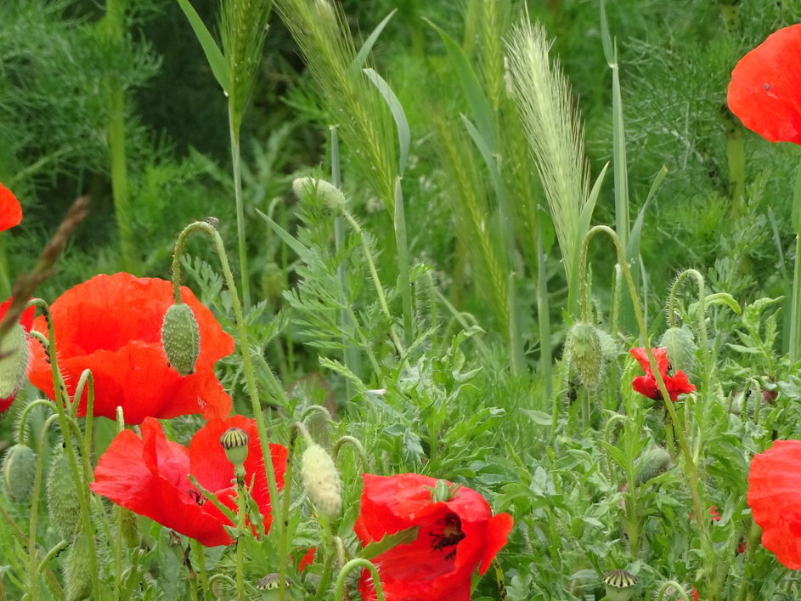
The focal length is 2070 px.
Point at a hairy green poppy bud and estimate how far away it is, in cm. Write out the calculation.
Pixel: (62, 496)
Endpoints: (58, 451), (67, 541)
Apparent size = √((67 − 58)² + (541 − 451)²) = 90 px
Real size ≈ 2.4 cm
Distance = focal length × real size / apparent size = 2070 × 2.4 / 90 = 55.2 cm
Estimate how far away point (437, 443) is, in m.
0.581
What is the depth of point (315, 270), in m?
0.652
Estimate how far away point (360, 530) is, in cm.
54.1
